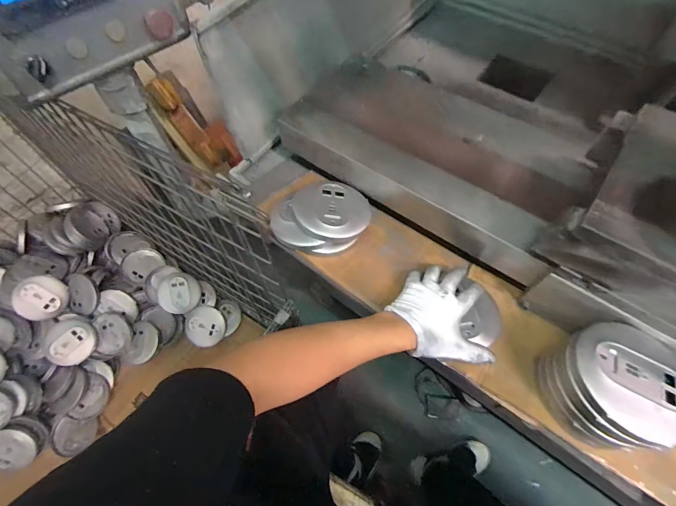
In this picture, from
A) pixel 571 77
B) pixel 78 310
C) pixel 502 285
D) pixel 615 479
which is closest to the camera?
pixel 615 479

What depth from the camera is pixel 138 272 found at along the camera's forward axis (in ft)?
3.53

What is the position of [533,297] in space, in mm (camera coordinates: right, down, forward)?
(288, 66, 523)

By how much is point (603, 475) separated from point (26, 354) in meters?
1.24

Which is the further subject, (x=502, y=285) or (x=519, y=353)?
(x=502, y=285)

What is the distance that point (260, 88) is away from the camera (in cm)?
65.7

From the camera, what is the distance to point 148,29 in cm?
49.9

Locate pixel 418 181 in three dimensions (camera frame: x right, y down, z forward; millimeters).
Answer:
(130, -115, 571)

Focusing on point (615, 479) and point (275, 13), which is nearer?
point (615, 479)

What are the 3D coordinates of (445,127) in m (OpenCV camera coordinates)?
(0.186, -0.219, 0.621)

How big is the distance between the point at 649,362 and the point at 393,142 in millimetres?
459

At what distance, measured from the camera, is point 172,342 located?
3.379 ft

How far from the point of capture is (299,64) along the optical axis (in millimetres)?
724

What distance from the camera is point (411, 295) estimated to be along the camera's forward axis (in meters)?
0.49

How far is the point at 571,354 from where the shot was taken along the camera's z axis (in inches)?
16.68

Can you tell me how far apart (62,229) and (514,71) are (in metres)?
1.31

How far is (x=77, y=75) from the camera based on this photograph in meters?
0.48

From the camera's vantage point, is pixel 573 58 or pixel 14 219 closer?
pixel 573 58

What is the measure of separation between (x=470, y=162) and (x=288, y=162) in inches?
13.52

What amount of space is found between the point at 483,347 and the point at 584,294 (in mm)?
145

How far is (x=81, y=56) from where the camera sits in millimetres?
481

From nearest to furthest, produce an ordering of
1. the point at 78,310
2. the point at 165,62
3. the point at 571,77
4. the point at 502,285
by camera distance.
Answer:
the point at 502,285 < the point at 571,77 < the point at 78,310 < the point at 165,62

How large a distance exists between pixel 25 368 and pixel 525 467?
1.44 meters
